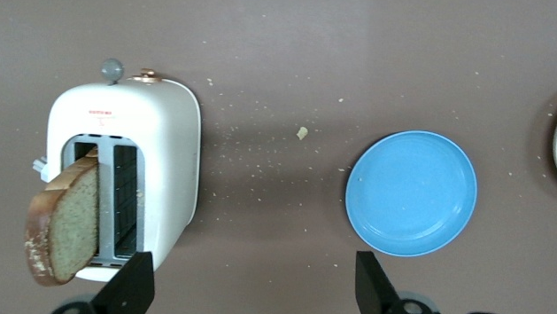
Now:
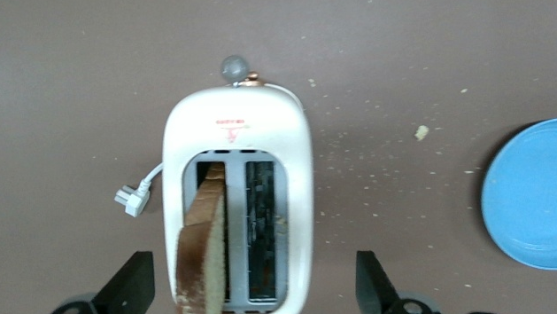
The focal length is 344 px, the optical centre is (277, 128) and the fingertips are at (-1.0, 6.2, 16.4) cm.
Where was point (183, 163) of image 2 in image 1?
[62, 142]
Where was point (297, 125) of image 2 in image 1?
[156, 119]
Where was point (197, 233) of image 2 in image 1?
[49, 196]
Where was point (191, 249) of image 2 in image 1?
[40, 207]
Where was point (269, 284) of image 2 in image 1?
[134, 245]
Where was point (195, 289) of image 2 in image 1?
[40, 237]
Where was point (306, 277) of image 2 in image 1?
[163, 242]
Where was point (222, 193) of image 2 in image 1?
[94, 169]
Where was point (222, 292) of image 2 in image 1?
[90, 247]
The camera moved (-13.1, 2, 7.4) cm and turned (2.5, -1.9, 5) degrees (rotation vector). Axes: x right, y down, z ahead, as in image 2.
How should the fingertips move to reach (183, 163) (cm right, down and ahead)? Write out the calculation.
In image 1: (62, 142)
Lens distortion: small
Corrected for the turn = (62, 142) rotated by (-2.5, 1.9, -5) degrees = (79, 175)
Shift in x = 79 - 183 = -104 px
Pixels from centre = 79 - 277 = -198 px
Depth = (focal length * move right - pixels from centre * move ahead) / shift = (344 * (-13.1) - (-198) * 7.4) / (-104) = (-4506.4 - (-1465.2)) / (-104) = -3041.2 / (-104) = 29.2 cm
Right of the camera = (x - centre x) * depth / focal length = (183 - 277) * 29.2 / 344 = -8.0 cm
Down from the camera = (y - centre y) * depth / focal length = (163 - 128) * 29.2 / 344 = 3.0 cm
Offset = (right, down, depth) - fingertips = (-8.0, 3.0, 29.2) - (-1.0, 6.2, 16.4) = (-7.0, -3.2, 12.8) cm
If I closed now, would that point be between the fingertips? no
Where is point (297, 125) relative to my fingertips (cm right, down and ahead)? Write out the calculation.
In image 1: (156, 119)
Lens distortion: small
Corrected for the turn = (156, 119) rotated by (-2.5, 1.9, -5) degrees = (169, 144)
Shift in x = 169 - 297 = -128 px
Pixels from centre = 169 - 277 = -108 px
Depth = (focal length * move right - pixels from centre * move ahead) / shift = (344 * (-13.1) - (-108) * 7.4) / (-128) = (-4506.4 - (-799.2)) / (-128) = -3707.2 / (-128) = 29.0 cm
Right of the camera = (x - centre x) * depth / focal length = (297 - 277) * 29.0 / 344 = 1.7 cm
Down from the camera = (y - centre y) * depth / focal length = (125 - 128) * 29.0 / 344 = -0.3 cm
Offset = (right, down, depth) - fingertips = (1.7, -0.3, 29.0) - (-1.0, 6.2, 16.4) = (2.7, -6.5, 12.6) cm
If I closed now, would that point be between the fingertips? no
